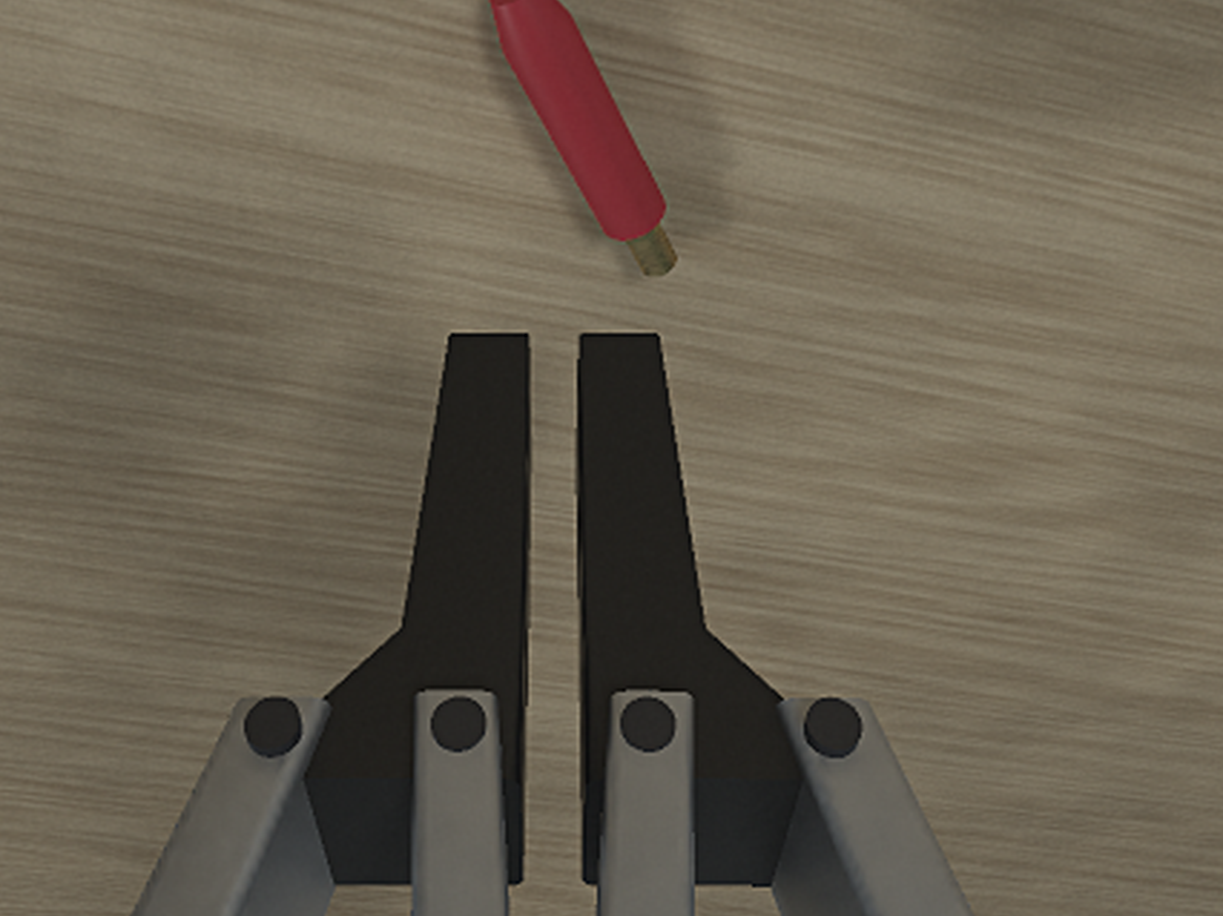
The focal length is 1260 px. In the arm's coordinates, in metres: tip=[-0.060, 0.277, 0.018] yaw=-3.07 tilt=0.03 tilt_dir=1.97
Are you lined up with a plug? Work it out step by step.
Plug: pixel (581, 116)
Going straight down, the gripper lands at: (551, 169)
Error right in the picture: about 0.003 m
Error up in the picture: about 0.016 m
Picture right, in the arm's axes = (cos(yaw), sin(yaw)) = (cos(-3.07), sin(-3.07)) = (-0.997, -0.072)
Picture up, in the arm's axes = (-sin(yaw), cos(yaw)) = (0.072, -0.997)
Move = error right * picture right + error up * picture up = 0.003 * (-0.997, -0.072) + 0.016 * (0.072, -0.997) = (-0.002, -0.016) m
New position = tip + move = (-0.060, 0.277) + (-0.002, -0.016) = (-0.062, 0.261) m
Distance to move = sqrt((-0.002)^2 + (-0.016)^2) = 0.016 m
Lined up (within 0.02 m)? 0.016 < 0.02, so yes
